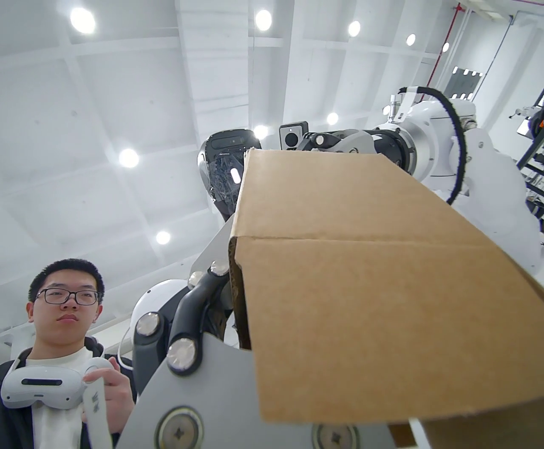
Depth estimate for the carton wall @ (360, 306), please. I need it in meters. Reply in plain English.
Depth: 0.05 m.
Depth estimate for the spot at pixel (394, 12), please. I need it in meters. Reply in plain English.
Depth: 3.69 m.
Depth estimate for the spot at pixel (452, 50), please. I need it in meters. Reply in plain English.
Depth: 4.34 m.
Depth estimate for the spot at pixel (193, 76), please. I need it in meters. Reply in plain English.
Depth: 3.30 m.
